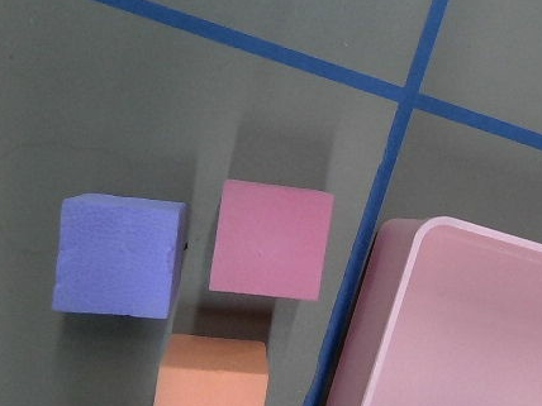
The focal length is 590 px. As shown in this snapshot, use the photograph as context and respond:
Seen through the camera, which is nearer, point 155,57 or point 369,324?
point 369,324

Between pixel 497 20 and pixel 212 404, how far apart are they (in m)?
0.296

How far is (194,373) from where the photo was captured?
31.8 centimetres

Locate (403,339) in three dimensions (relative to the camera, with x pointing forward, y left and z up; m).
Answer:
(0.383, -0.088, -0.091)

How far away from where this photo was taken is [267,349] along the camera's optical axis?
0.380 meters

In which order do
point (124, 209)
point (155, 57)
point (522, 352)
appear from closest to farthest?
point (124, 209) → point (155, 57) → point (522, 352)

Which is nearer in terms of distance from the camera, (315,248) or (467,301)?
(315,248)

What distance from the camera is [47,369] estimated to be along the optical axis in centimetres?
37.0

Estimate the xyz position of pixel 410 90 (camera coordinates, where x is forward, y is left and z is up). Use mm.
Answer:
(375, -90, 73)

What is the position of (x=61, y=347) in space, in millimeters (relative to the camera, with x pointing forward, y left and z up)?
(369, 129, -89)

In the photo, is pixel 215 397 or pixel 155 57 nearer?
pixel 215 397

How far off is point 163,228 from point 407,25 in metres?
0.200

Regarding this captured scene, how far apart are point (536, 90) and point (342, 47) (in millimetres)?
134

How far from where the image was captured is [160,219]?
0.311 meters

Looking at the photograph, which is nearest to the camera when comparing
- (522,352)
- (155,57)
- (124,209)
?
(124,209)

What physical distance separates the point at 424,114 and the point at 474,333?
15.1 centimetres

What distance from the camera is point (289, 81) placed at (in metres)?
0.370

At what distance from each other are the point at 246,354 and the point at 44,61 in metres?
0.211

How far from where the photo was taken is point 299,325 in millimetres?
381

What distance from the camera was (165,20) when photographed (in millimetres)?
362

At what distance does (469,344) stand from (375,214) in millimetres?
111

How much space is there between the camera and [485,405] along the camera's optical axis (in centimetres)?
39.0

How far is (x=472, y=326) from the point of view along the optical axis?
386 millimetres
